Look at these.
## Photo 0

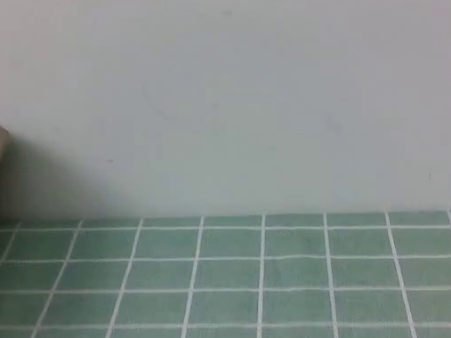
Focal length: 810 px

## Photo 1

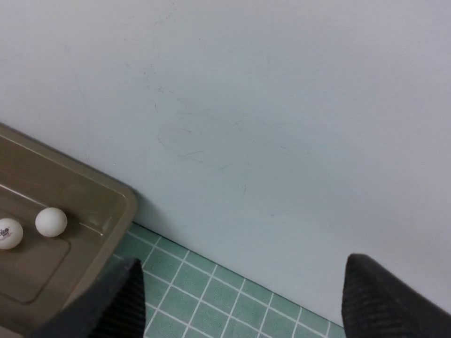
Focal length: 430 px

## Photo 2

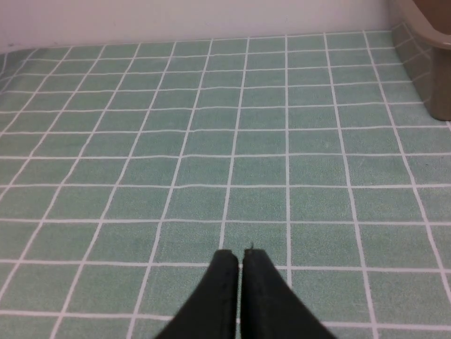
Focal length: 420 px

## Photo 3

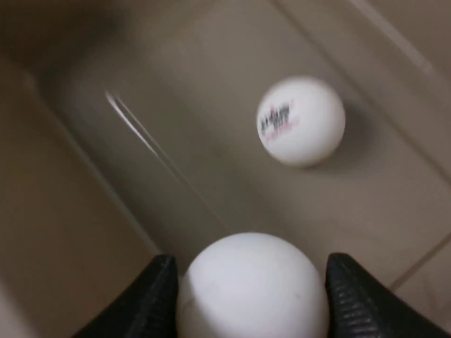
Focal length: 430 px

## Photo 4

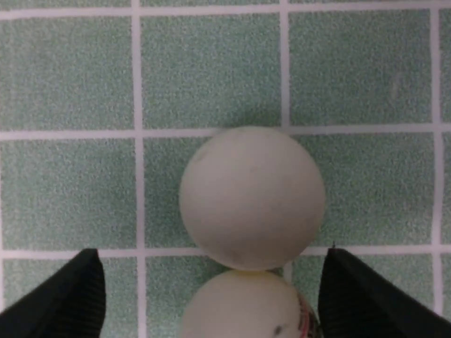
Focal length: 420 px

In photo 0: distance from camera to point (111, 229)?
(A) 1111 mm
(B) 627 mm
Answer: B
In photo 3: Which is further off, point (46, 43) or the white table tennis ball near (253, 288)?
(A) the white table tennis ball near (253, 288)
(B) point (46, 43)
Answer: B
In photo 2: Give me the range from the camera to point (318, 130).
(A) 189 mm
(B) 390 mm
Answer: B
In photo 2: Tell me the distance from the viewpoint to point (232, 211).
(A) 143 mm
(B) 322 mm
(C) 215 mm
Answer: B
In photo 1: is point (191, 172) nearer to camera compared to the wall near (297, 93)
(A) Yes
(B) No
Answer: B
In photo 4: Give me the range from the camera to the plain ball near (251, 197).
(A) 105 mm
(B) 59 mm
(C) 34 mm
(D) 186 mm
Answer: A
